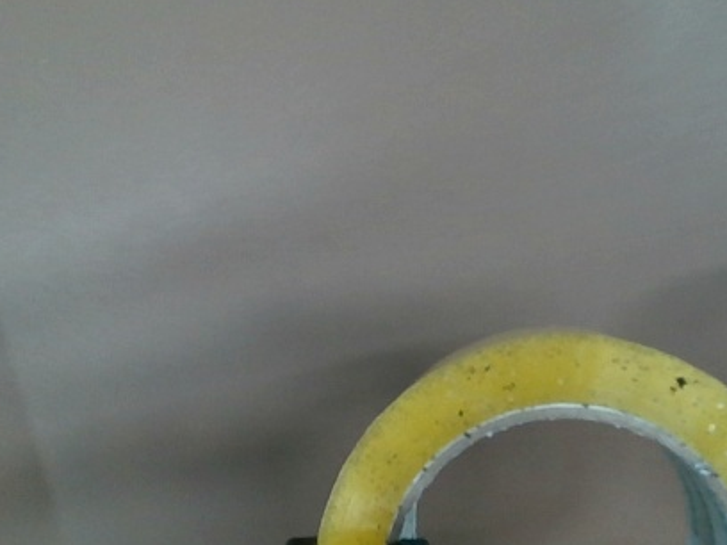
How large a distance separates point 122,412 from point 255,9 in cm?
22.0

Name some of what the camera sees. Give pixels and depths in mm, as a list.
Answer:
- tape [542, 371]: 146 mm

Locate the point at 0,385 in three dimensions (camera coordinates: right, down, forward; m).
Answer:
(-0.207, 0.065, 0.400)

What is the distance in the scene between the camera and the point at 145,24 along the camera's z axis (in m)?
0.354

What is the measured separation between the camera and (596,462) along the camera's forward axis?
1.011 ft

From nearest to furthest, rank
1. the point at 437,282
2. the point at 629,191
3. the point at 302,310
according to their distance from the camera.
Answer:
1. the point at 629,191
2. the point at 437,282
3. the point at 302,310

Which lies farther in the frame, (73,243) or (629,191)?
(73,243)

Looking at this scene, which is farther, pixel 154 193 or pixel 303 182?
pixel 154 193

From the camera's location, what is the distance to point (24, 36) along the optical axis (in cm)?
37.4

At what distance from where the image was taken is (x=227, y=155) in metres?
0.347

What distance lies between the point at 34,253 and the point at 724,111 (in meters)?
0.348

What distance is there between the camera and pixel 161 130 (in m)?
0.356

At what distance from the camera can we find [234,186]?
347mm

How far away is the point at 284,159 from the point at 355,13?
0.074 m

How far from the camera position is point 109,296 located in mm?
374

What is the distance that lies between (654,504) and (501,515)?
0.071 meters

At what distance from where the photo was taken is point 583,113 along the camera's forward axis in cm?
29.7

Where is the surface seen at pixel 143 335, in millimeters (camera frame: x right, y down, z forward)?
(-116, 34, 370)
